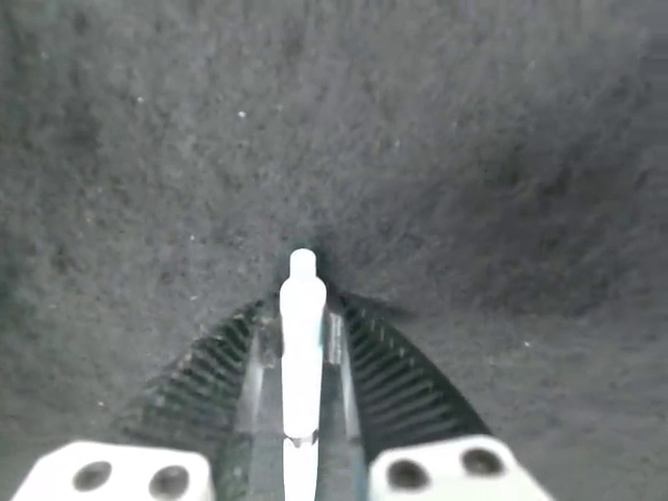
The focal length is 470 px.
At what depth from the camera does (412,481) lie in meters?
0.077

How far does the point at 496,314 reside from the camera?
0.118m

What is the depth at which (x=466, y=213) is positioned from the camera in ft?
0.334

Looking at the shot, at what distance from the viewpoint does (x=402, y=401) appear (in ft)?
0.300

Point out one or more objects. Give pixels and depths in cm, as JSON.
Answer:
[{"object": "slim white pen", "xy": [301, 356], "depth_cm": 12.3}]

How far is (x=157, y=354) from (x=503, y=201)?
0.104 meters

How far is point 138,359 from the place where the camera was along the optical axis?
0.462 feet

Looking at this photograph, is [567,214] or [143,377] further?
[143,377]

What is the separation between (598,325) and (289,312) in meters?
0.076

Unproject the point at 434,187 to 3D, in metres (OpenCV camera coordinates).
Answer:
(0.022, -0.012, 0.099)

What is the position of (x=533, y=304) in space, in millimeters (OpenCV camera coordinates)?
(50, 14, 115)

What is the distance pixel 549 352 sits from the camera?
12.3 cm

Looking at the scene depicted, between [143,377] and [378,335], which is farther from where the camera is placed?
[143,377]

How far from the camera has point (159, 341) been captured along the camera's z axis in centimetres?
13.5

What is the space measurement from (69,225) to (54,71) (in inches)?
1.47

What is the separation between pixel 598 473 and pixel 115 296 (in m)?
0.158

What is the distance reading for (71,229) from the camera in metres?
0.115
